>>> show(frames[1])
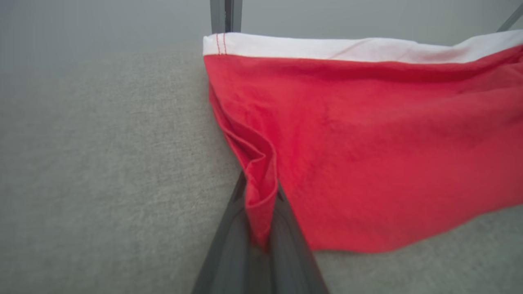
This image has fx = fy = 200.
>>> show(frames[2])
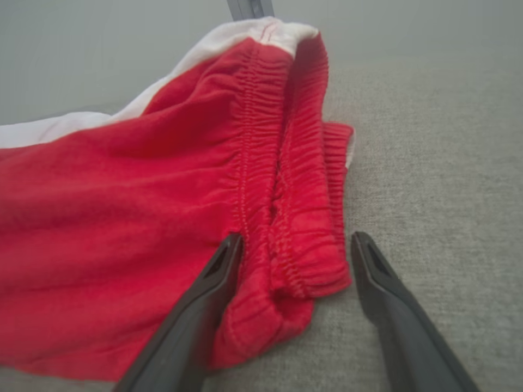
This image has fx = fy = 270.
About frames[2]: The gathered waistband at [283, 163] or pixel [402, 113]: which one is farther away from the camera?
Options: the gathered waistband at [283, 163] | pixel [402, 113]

pixel [402, 113]

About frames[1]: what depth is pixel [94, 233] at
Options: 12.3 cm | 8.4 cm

8.4 cm

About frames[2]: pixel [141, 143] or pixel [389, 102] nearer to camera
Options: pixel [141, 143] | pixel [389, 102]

pixel [141, 143]

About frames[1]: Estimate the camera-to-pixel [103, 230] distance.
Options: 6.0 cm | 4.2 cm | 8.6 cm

8.6 cm

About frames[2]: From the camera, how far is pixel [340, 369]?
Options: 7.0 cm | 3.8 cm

7.0 cm

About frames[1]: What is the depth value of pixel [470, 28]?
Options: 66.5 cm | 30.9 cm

66.5 cm

